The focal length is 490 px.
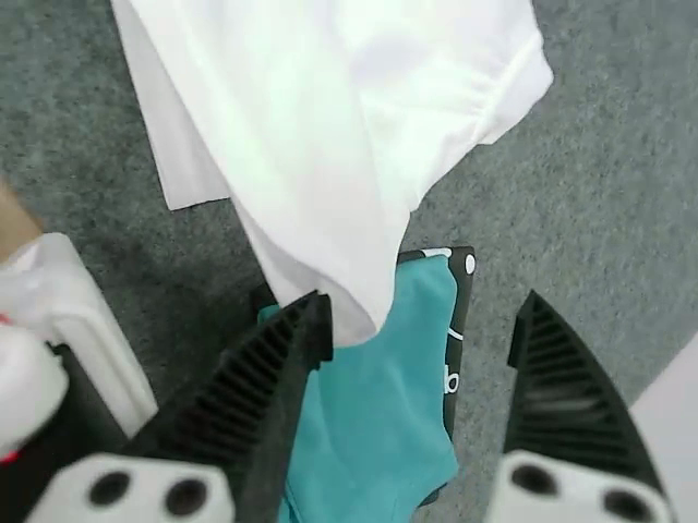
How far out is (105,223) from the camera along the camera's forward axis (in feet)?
0.640

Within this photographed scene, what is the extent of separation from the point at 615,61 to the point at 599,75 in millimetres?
19

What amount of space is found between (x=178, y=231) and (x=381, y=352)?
0.389 ft

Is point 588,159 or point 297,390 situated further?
point 588,159

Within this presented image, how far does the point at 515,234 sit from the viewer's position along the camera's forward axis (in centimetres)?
33.5

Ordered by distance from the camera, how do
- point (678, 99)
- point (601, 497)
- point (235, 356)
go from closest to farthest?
point (601, 497)
point (235, 356)
point (678, 99)

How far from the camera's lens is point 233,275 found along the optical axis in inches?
9.13

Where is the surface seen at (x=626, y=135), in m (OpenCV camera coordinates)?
(0.214, -0.090, 0.376)

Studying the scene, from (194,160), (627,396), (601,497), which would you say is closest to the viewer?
(601,497)

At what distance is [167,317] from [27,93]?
0.102 m

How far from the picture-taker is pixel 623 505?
69mm

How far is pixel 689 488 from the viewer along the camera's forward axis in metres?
0.500

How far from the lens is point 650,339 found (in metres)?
0.516

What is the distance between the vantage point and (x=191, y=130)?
202mm

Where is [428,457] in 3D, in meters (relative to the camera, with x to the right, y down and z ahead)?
(0.051, 0.122, 0.298)

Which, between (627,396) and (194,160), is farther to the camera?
(627,396)

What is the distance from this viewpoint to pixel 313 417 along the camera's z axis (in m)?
0.246

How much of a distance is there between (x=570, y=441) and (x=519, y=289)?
29.0 centimetres

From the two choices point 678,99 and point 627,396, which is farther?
point 627,396

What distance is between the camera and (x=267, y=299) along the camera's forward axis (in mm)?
238

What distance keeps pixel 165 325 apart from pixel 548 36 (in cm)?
26.8

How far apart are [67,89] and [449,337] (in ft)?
0.758

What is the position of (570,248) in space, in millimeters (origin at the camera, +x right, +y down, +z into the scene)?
(175, -4, 381)
